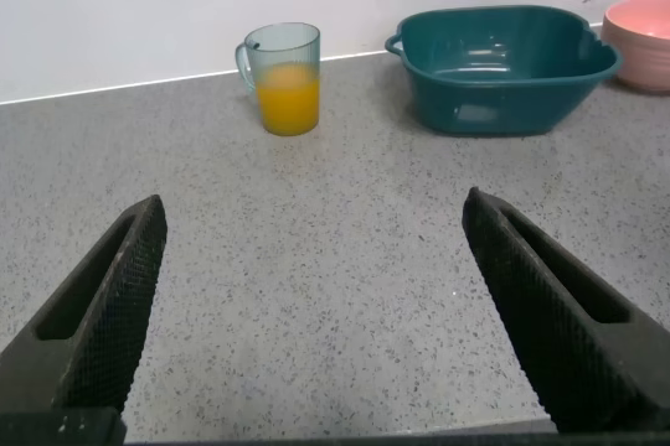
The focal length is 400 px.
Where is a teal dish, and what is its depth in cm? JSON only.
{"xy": [506, 63], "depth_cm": 52.6}
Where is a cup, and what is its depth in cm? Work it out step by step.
Position in the image: (281, 37)
Edge pixels: (277, 24), (277, 134)
Apparent size = 134 - 24 = 110 px
Actual size ~ 12.9 cm
Distance from the camera = focal length * actual size / apparent size = 400 * 12.9 / 110 = 46.9 cm
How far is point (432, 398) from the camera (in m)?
0.254
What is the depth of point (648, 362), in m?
0.068
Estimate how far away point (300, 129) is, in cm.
48.3
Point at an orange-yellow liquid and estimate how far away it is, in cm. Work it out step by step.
Position in the image: (288, 86)
Edge pixels: (287, 63), (287, 135)
Apparent size = 135 - 63 = 72 px
Actual size ~ 8.6 cm
Distance from the camera = focal length * actual size / apparent size = 400 * 8.6 / 72 = 47.8 cm
